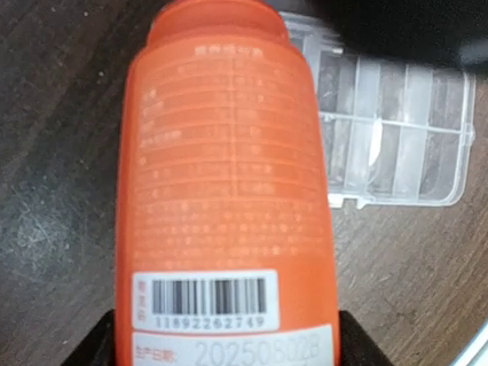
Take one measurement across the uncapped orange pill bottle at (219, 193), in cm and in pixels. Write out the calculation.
True size ≈ 4.6 cm
Edge pixels: (117, 193), (327, 193)
Size in pixels = 327 - 117 = 210 px
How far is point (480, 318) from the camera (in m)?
0.173
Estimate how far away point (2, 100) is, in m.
0.143
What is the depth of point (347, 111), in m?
0.155
